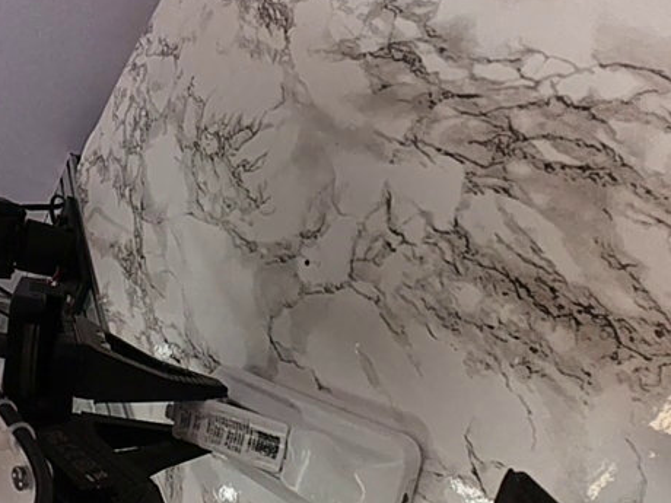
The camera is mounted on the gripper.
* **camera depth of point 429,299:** 7.9 in
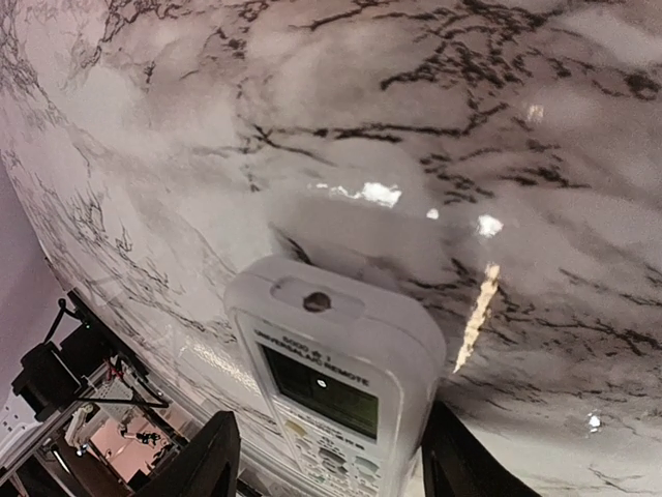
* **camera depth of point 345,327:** 2.5 in
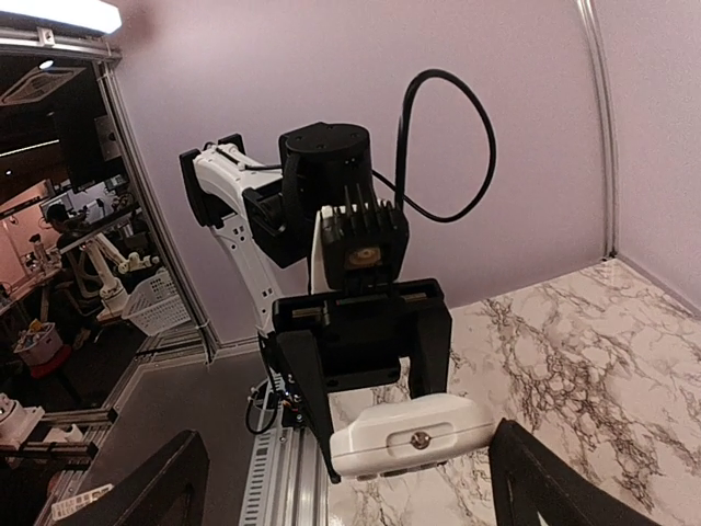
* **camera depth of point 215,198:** 20.0 in
